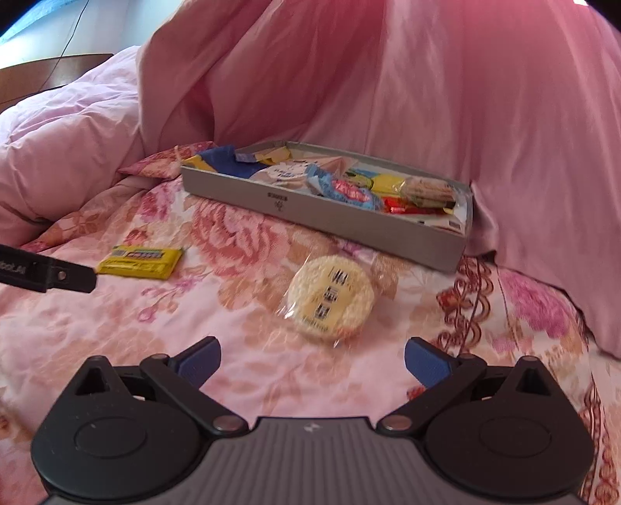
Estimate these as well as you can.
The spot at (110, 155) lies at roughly 365 millimetres from the camera.
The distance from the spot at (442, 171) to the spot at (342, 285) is 302 millimetres.
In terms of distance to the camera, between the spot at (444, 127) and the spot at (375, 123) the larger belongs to the spot at (375, 123).
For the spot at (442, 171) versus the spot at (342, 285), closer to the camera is the spot at (342, 285).
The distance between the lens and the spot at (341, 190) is 269 millimetres.
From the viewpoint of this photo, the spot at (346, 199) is 265 millimetres away.
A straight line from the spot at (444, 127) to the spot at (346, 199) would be 256 millimetres long.
